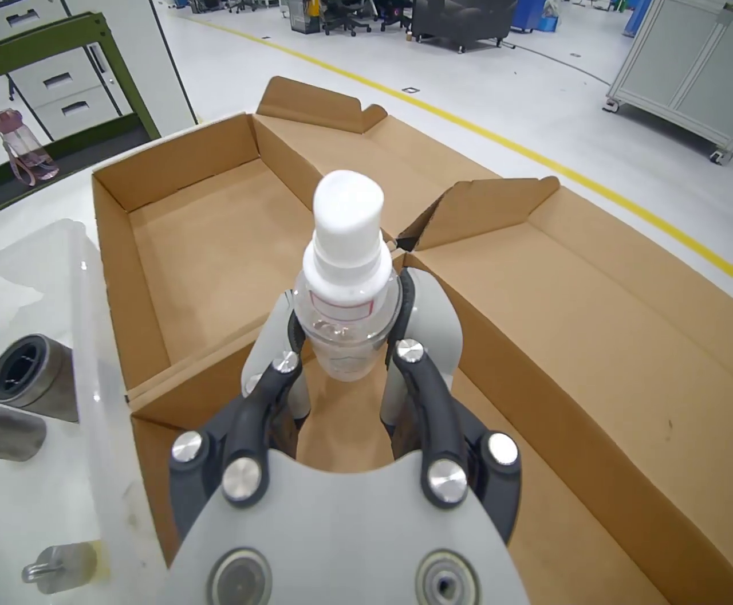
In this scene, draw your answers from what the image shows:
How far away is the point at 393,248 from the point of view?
0.217 metres

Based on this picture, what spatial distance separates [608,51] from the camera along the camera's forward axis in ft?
11.066

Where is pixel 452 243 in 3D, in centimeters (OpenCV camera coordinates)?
(8.3, -4.1, 23.8)

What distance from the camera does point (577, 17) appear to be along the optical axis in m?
4.366

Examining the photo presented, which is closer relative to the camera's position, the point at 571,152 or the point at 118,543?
the point at 118,543

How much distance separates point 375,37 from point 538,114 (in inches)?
100.95

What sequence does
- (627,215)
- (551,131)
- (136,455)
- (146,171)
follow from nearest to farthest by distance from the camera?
1. (136,455)
2. (146,171)
3. (627,215)
4. (551,131)

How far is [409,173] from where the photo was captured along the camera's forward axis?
38.4 cm

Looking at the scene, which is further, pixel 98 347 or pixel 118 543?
pixel 98 347

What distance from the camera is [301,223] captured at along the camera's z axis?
0.335 m

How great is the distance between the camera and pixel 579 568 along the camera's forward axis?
0.493 feet

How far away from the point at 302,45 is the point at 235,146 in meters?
3.843

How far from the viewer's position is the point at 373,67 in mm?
2578

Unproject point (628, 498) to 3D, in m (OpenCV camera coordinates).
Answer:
(0.156, 0.118, 0.138)

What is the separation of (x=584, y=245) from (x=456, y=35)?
3.794 metres

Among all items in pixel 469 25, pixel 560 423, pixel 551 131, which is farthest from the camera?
pixel 469 25

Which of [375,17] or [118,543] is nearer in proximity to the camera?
[118,543]

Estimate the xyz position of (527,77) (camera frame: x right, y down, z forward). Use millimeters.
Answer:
(1666, -2067, 2487)

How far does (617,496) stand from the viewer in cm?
14.3

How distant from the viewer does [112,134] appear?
0.934 metres

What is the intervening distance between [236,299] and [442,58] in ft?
11.909

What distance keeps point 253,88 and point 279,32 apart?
220.3cm

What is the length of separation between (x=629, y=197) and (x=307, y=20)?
13.944 ft
